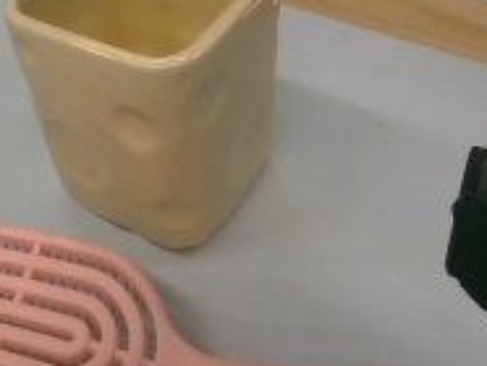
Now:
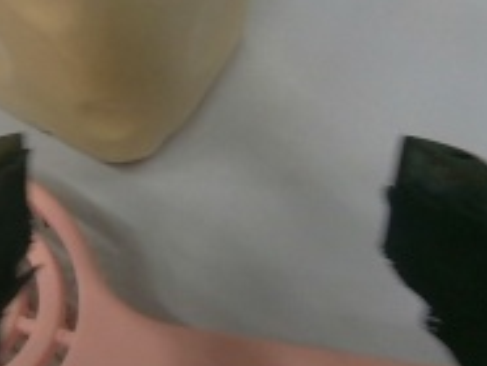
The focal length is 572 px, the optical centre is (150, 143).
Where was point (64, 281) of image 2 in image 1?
[145, 326]
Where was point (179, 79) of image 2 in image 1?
[222, 187]
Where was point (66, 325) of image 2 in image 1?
[148, 356]
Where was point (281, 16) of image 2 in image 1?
[295, 143]
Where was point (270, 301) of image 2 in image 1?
[295, 351]
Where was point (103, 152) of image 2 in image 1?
[167, 240]
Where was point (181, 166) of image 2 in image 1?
[224, 252]
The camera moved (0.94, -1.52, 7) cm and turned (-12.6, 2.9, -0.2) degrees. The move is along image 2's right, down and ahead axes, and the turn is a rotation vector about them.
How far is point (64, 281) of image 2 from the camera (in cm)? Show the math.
Same point in image 1: (145, 326)
Lens distortion: small
Corrected for the turn = (145, 326) rotated by (12.6, -2.9, 0.2) degrees = (116, 195)
Parallax in y = 195 - 281 = -86 px
Pixels from centre = 195 - 143 = 52 px
Depth = (focal length * move down - pixels from centre * move ahead) / parallax = (572 * (-1.52) - 52 * 7) / (-86) = (-869.44 - 364) / (-86) = -1233.44 / (-86) = 14.3 cm
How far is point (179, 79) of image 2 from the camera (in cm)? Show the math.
Same point in image 1: (222, 187)
Lens distortion: small
Corrected for the turn = (222, 187) rotated by (12.6, -2.9, 0.2) degrees = (193, 61)
Parallax in y = 61 - 79 = -18 px
Pixels from centre = 61 - 143 = -82 px
Depth = (focal length * move down - pixels from centre * move ahead) / parallax = (572 * (-1.52) - (-82) * 7) / (-18) = (-869.44 - (-574)) / (-18) = -295.44 / (-18) = 16.4 cm
